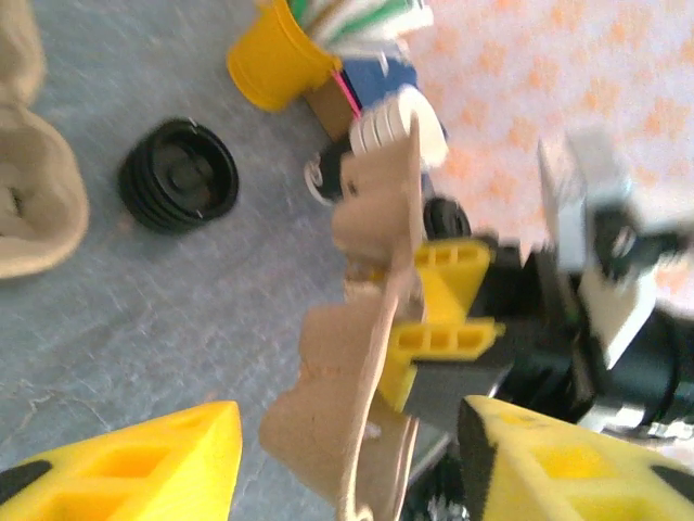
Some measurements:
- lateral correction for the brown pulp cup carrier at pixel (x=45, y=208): Left by 20 centimeters.
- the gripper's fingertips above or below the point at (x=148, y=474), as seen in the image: Above.
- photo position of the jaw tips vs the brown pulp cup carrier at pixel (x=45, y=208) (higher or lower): Lower.
